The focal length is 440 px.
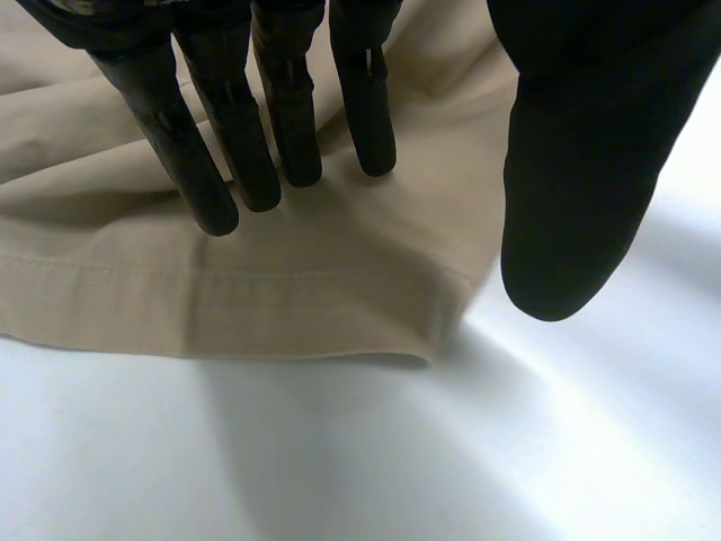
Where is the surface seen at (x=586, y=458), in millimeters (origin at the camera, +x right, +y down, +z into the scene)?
(69, 56, 134)

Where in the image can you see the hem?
[227,306]

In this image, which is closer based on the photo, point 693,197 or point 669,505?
point 669,505

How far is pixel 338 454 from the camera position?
0.14 metres

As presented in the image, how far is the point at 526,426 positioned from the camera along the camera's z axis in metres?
0.14

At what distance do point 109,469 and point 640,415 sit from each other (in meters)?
0.17

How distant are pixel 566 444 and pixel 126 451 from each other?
14.0 centimetres

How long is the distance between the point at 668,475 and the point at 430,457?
0.232 ft

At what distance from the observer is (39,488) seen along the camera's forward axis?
5.44 inches

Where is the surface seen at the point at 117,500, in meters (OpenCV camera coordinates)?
(-0.075, 0.070, 0.135)

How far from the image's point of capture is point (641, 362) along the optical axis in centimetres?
14.8

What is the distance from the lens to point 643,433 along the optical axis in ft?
0.45

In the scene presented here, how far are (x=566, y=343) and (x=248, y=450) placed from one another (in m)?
0.11

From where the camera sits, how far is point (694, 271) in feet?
0.54

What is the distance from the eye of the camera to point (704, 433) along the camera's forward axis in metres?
0.14

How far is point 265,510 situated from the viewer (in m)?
0.13

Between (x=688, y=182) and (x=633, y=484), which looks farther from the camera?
(x=688, y=182)
